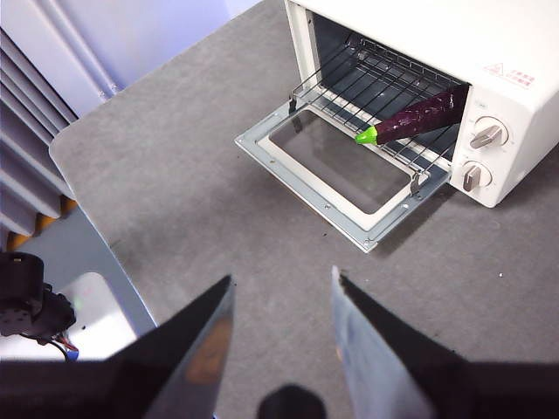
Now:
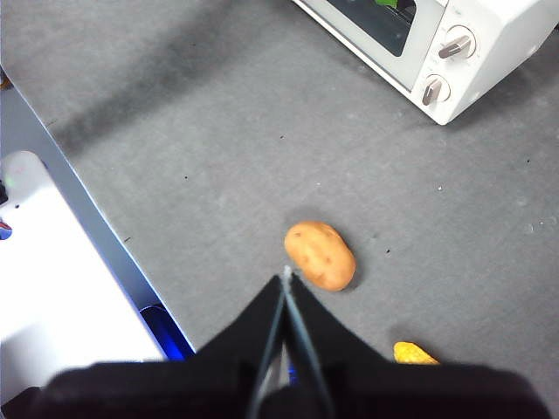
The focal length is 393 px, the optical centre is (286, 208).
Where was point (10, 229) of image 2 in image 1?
[76, 350]
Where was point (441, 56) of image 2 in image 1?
[474, 146]
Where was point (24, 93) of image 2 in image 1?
[91, 219]
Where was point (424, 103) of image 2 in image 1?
[466, 189]
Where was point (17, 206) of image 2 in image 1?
[83, 327]
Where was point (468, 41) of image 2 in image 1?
[499, 130]
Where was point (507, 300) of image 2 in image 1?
out of view
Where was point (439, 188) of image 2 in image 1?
[500, 275]
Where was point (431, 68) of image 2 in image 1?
[467, 156]
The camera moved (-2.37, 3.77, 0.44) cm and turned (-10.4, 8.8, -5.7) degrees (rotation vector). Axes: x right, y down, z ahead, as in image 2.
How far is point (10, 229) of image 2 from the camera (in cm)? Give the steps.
In image 1: (76, 350)
Lens distortion: small
With the camera's turn undone = (76, 350) rotated by (10.4, -8.8, 5.7) degrees = (-8, 258)
Shift in y = 258 − 229 = 29 px
Pixels from centre = 258 − 208 = 50 px
Depth = (focal length × move down − pixels from centre × move ahead) / shift = (393 × 3.77 − 50 × 0.44) / 29 = (1481.61 − 22) / 29 = 1459.61 / 29 = 50.3 cm
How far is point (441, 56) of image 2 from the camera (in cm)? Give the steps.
In image 1: (474, 146)
Lens distortion: small
With the camera's turn undone = (474, 146) rotated by (10.4, -8.8, 5.7) degrees = (419, 92)
Shift in y = 92 − 56 = 36 px
Pixels from centre = 92 − 208 = -116 px
Depth = (focal length × move down − pixels from centre × move ahead) / shift = (393 × 3.77 − (-116) × 0.44) / 36 = (1481.61 − (-51.04)) / 36 = 1532.65 / 36 = 42.6 cm
